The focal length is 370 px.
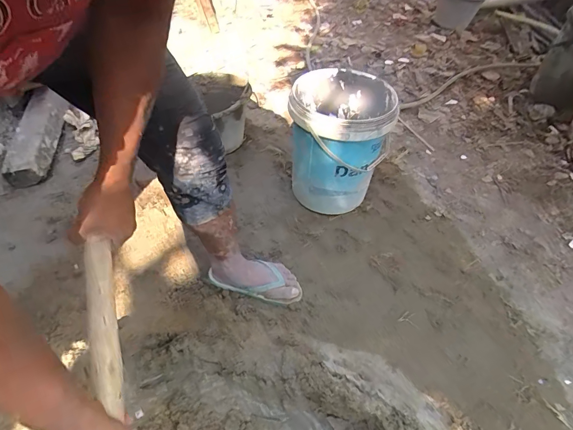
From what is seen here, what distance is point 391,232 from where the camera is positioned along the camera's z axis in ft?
4.090

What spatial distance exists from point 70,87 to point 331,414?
745 mm

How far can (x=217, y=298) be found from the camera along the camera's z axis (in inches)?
39.85

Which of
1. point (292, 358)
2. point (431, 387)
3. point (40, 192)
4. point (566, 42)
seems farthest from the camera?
point (566, 42)

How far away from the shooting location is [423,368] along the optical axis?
36.55 inches

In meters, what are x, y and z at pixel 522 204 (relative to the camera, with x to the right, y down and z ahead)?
(0.899, -0.038, 1.398)

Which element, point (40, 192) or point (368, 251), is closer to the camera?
point (368, 251)

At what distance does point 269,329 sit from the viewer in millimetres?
885

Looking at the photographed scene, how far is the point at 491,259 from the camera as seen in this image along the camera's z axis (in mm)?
1212

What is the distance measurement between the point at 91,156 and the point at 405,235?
1.187 metres

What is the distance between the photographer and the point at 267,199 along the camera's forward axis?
1.301 m

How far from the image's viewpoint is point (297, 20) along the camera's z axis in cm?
243.9

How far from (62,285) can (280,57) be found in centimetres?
169.1

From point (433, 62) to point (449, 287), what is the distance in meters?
1.720

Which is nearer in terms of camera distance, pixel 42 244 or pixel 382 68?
pixel 42 244

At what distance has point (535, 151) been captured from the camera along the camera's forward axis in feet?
5.570

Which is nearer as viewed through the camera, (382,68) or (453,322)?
(453,322)

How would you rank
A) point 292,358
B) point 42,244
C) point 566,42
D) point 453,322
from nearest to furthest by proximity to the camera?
point 292,358 < point 453,322 < point 42,244 < point 566,42

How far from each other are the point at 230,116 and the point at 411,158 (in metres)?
0.813

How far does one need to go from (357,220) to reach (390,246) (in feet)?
0.502

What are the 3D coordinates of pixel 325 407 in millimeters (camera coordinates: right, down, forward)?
(74, 361, 689)

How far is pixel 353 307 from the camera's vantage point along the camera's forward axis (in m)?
1.037

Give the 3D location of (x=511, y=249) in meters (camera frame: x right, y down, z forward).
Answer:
(0.772, 0.117, 1.257)
